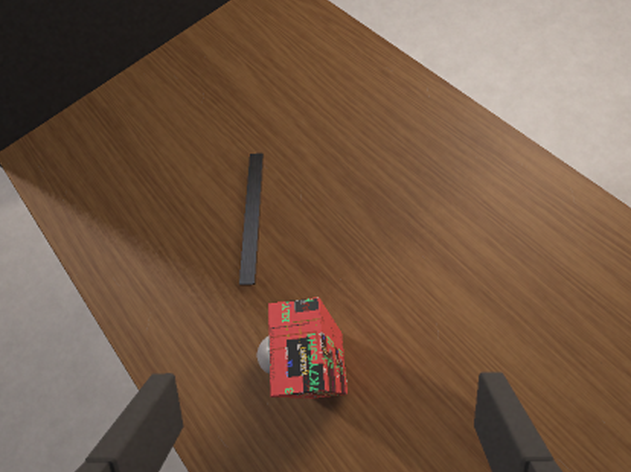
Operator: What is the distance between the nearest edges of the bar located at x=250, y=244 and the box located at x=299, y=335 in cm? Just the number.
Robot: 9.1
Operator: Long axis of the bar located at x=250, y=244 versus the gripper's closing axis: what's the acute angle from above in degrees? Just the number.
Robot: 88
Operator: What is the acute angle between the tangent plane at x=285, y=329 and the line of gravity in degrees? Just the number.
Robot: 90
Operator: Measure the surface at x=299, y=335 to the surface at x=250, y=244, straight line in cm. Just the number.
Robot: 23.1
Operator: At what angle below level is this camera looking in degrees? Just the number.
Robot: 65
